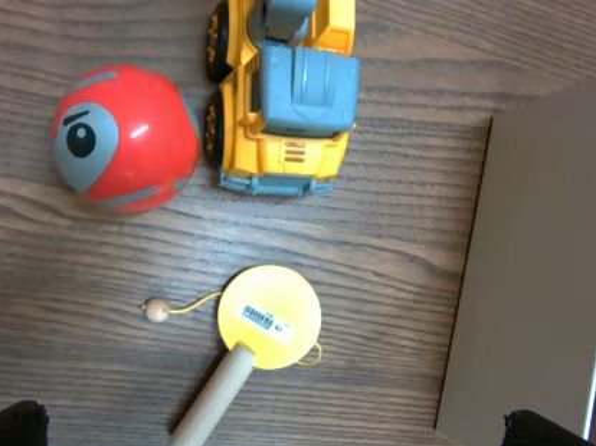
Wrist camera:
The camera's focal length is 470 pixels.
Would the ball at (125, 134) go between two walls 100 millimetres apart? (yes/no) Yes
